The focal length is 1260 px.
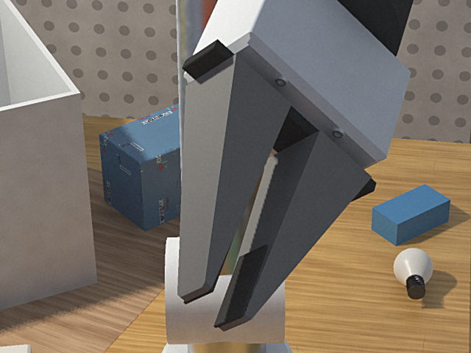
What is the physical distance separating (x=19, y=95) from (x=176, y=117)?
0.134 m

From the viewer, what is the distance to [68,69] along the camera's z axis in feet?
5.232

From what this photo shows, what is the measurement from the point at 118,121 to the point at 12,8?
21.3 cm

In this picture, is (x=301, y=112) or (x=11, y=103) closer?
(x=301, y=112)

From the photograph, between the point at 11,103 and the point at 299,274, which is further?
the point at 11,103

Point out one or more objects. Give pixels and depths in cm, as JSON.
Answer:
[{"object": "block", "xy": [410, 215], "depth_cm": 102.3}]

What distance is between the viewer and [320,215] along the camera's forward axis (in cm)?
50.1

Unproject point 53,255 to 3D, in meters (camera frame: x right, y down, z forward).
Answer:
(-0.138, 0.060, 0.955)

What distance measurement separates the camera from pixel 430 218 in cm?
103.5

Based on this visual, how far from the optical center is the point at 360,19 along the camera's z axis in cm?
55.4

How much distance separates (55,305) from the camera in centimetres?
96.3

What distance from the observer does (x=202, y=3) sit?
739mm

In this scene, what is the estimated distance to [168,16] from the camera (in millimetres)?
1531

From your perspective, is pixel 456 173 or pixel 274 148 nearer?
pixel 274 148

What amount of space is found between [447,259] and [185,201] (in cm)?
55.9

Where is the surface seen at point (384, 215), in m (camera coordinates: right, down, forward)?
(0.121, 0.032, 1.022)

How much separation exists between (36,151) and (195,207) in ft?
1.461

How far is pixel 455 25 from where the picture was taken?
4.839 ft
